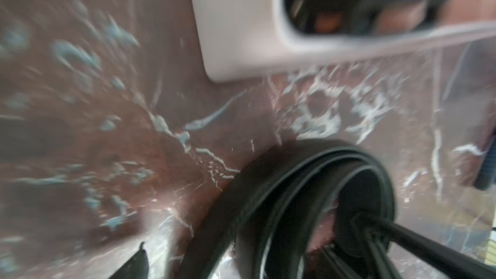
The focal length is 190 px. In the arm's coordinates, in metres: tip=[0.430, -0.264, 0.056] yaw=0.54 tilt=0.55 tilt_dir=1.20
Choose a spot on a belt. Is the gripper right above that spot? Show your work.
Belt: pixel (267, 212)
Going straight down, the gripper lands at: (229, 250)
Offset right in the picture ≈ 0.025 m
Offset up in the picture ≈ 0.015 m
Picture right, in the arm's axes = (cos(yaw), sin(yaw)) = (cos(0.54), sin(0.54)) = (0.858, 0.514)
Picture up, in the arm's axes = (-sin(yaw), cos(yaw)) = (-0.514, 0.858)
Move = offset right × picture right + offset up × picture up = 0.025 × (0.858, 0.514) + 0.015 × (-0.514, 0.858) = (0.014, 0.026) m
Goal = tip + move = (0.430, -0.264) + (0.014, 0.026) = (0.444, -0.238) m
Length of the move = √(0.014² + 0.026²) = 0.030 m
Lined up (within 0.02 m)? 0.030 ≥ 0.02, so no
